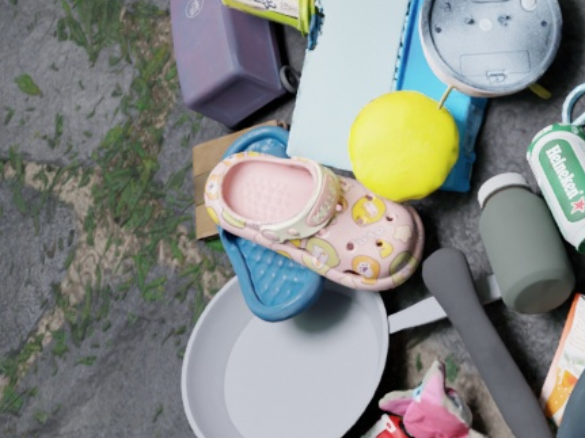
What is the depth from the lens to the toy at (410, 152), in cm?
104.0
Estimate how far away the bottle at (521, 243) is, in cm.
98.5
